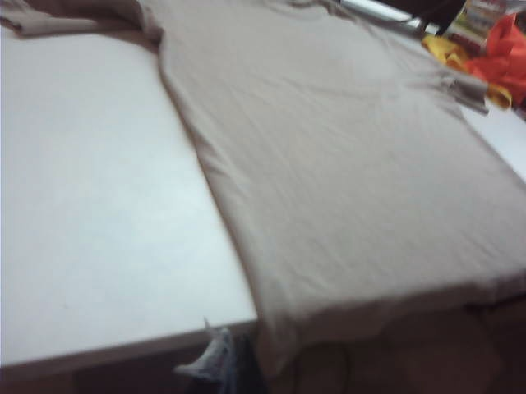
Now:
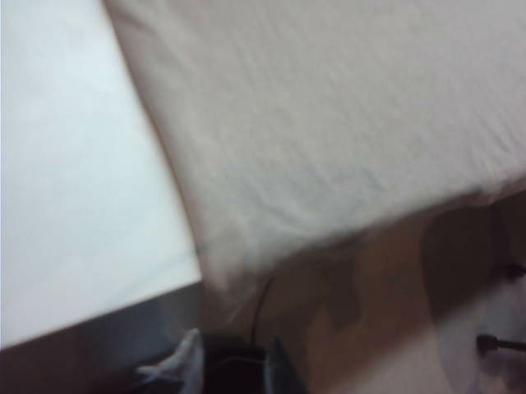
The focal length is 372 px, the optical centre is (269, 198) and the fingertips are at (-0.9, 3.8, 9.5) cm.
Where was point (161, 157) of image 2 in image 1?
[231, 240]
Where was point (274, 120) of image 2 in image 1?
[301, 225]
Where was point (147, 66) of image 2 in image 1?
[224, 193]
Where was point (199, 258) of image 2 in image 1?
[256, 303]
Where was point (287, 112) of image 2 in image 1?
[309, 221]
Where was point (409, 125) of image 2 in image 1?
[402, 234]
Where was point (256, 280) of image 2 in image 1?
[295, 327]
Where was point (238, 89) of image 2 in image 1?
[277, 207]
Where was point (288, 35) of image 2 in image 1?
[307, 180]
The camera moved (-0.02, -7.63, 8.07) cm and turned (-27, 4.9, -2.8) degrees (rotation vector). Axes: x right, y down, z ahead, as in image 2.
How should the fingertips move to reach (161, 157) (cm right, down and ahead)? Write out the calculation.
Same point in image 1: (231, 240)
Lens distortion: small
With the camera's turn undone = (231, 240) rotated by (27, -4.9, 2.8) degrees = (197, 55)
Disparity in y = 55 − 157 = -102 px
Pixels from centre = 55 − 198 = -143 px
Depth = (focal length × move down − pixels from centre × move ahead) / disparity = (372 × (-7.63) − (-143) × 8.07) / (-102) = (-2838.36 − (-1154.01)) / (-102) = -1684.35 / (-102) = 16.5 cm
Right of the camera = (x − centre x) × depth / focal length = (161 − 269) × 16.5 / 372 = -4.8 cm
Down from the camera = (y − centre y) × depth / focal length = (157 − 198) × 16.5 / 372 = -1.8 cm
Offset = (right, down, depth) − fingertips = (-4.8, -1.8, 16.5) − (-0.9, 3.8, 9.5) = (-3.9, -5.6, 7.0) cm
Is that point where the fingertips would close? no
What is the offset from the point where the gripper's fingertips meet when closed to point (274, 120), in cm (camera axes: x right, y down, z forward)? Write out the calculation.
Same point in image 1: (301, 225)
Lens distortion: small
With the camera's turn undone = (301, 225) rotated by (27, -4.9, 2.8) degrees = (273, 42)
Disparity in y = 42 − 120 = -78 px
Pixels from centre = 42 − 198 = -156 px
Depth = (focal length × move down − pixels from centre × move ahead) / disparity = (372 × (-7.63) − (-156) × 8.07) / (-78) = (-2838.36 − (-1258.92)) / (-78) = -1579.44 / (-78) = 20.2 cm
Right of the camera = (x − centre x) × depth / focal length = (274 − 269) × 20.2 / 372 = 0.3 cm
Down from the camera = (y − centre y) × depth / focal length = (120 − 198) × 20.2 / 372 = -4.2 cm
Offset = (right, down, depth) − fingertips = (0.3, -4.2, 20.2) − (-0.9, 3.8, 9.5) = (1.2, -8.0, 10.7) cm
Is that point where the fingertips would close? no
